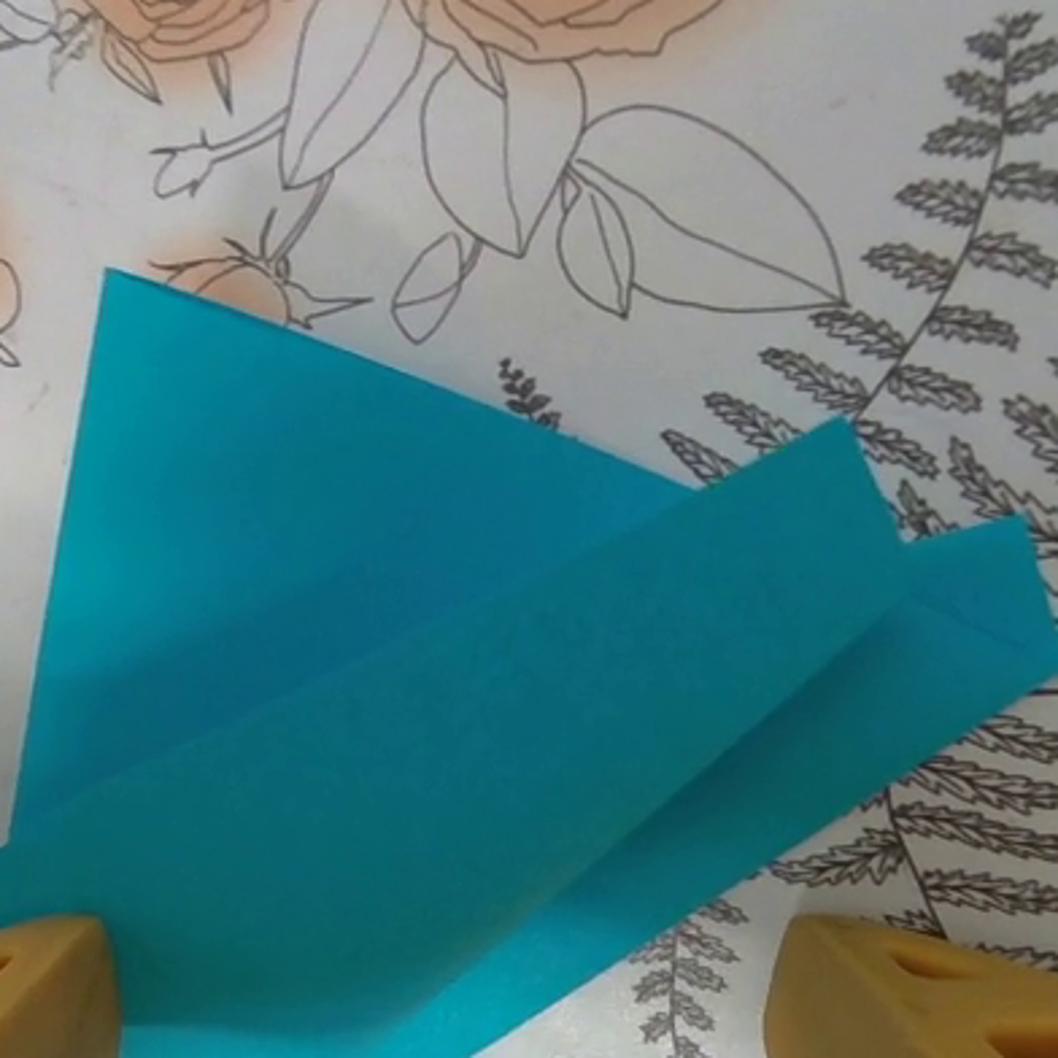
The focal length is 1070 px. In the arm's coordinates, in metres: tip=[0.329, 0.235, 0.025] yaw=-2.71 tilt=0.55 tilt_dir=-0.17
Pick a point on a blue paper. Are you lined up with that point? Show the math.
Blue paper: at (416, 689)
Going straight down, the gripper lands at: (452, 968)
Error right in the picture ≈ 0.000 m
Error up in the picture ≈ 0.026 m
Picture right, in the arm's axes = (cos(yaw), sin(yaw)) = (cos(-2.71), sin(-2.71)) = (-0.908, -0.418)
Picture up, in the arm's axes = (-sin(yaw), cos(yaw)) = (0.418, -0.908)
Move = error right × picture right + error up × picture up = 0.000 × (-0.908, -0.418) + 0.026 × (0.418, -0.908) = (0.011, -0.024) m
New position = tip + move = (0.329, 0.235) + (0.011, -0.024) = (0.340, 0.211) m
Length of the move = √(0.011² + (-0.024)²) = 0.026 m
Lined up (within 0.02 m)? 0.026 ≥ 0.02, so no
